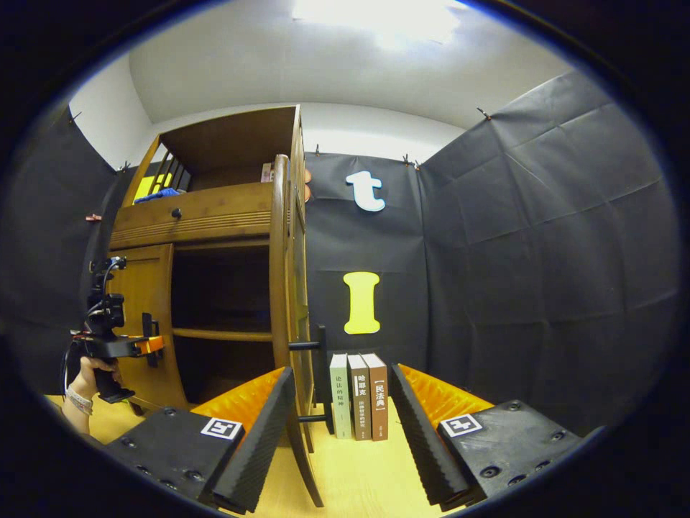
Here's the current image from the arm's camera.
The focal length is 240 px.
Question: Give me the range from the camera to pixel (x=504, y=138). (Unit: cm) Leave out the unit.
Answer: 60.2

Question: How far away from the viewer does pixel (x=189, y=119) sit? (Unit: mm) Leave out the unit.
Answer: 1364

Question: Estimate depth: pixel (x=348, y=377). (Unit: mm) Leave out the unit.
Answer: 480

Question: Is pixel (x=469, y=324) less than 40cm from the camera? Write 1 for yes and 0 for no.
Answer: 0

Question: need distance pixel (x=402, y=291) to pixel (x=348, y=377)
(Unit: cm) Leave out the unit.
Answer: 62.8

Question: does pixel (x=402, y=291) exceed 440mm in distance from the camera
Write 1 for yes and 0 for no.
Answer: 1

